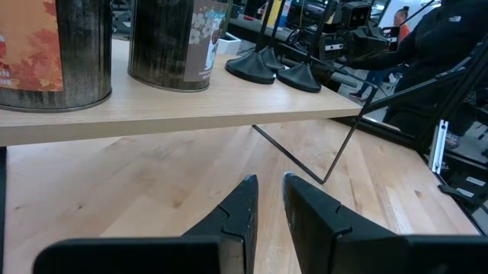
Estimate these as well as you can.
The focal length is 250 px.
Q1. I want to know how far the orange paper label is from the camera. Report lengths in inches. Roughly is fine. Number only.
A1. 5

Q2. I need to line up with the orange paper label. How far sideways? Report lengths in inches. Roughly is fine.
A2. left: 5

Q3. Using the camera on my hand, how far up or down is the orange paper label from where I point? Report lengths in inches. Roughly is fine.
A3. up: 2

